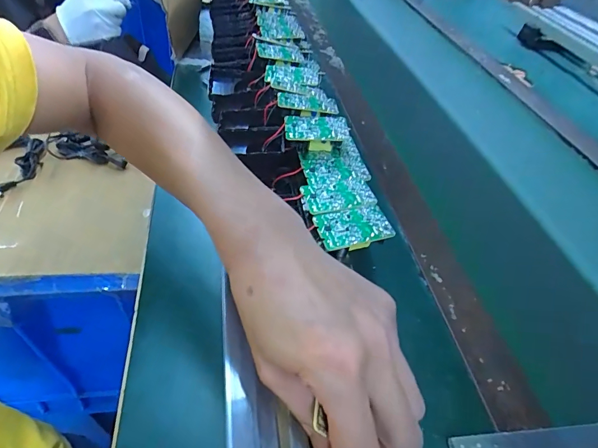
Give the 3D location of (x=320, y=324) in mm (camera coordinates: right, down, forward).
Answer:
(10, 47, 175)

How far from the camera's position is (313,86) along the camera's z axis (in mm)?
443

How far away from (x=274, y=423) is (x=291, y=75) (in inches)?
14.83

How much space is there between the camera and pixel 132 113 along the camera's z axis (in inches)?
10.92

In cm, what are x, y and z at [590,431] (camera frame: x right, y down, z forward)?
(22.8, 16.3, 30.6)

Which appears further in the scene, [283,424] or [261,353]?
[283,424]

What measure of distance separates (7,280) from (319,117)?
36.3cm

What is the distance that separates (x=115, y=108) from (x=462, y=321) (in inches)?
14.25

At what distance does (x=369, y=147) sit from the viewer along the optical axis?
575 millimetres

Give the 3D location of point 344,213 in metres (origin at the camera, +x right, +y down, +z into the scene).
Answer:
(0.040, -0.009, 0.330)

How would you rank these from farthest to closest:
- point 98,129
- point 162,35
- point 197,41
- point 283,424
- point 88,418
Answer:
1. point 162,35
2. point 197,41
3. point 88,418
4. point 98,129
5. point 283,424

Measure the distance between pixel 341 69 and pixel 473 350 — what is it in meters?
0.584

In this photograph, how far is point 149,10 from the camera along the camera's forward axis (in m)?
1.086

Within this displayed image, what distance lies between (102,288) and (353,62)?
118.4 centimetres

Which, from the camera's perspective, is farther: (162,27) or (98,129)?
(162,27)

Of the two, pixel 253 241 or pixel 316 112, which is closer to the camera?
pixel 253 241

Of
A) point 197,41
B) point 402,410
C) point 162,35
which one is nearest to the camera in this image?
point 402,410

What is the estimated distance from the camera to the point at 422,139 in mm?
668

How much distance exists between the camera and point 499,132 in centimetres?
74.6

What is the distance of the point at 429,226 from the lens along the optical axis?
0.505 metres

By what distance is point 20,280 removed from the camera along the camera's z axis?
0.368 metres

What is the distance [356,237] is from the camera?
0.317 meters

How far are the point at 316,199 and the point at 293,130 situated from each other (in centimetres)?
8.4
